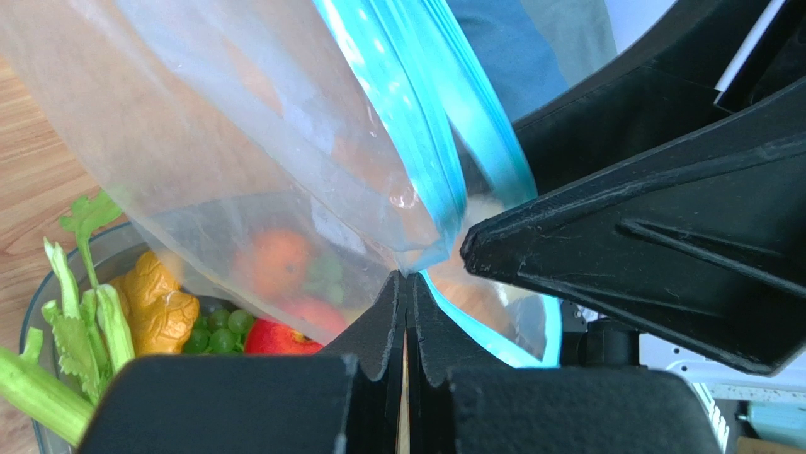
Which way, and how far, should the hand shift sideways to be centered on the red fruit near (272, 339)? [cm]
9.1 centimeters left
Forward distance along the tool axis, fingertips to the red fruit near (272, 339)? [cm]
3.7 centimeters
